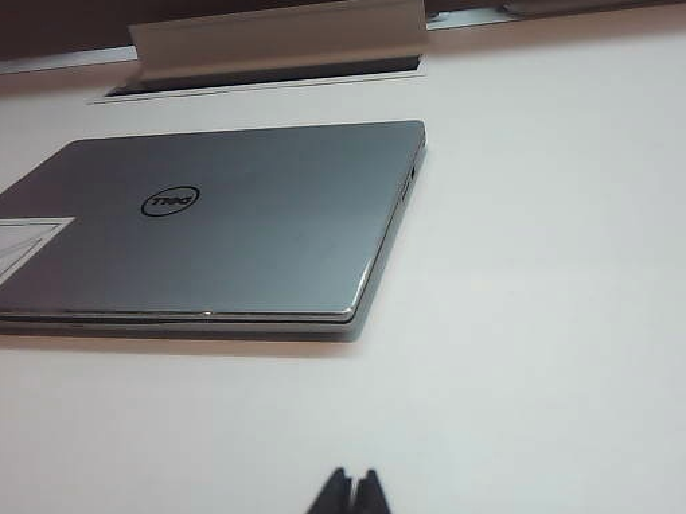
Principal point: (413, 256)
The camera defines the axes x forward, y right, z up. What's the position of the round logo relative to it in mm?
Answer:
(429, -167, 40)
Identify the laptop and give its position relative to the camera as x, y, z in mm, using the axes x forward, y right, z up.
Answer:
(380, -115, 15)
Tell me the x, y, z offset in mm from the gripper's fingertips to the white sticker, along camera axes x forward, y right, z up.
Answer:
(313, -261, 45)
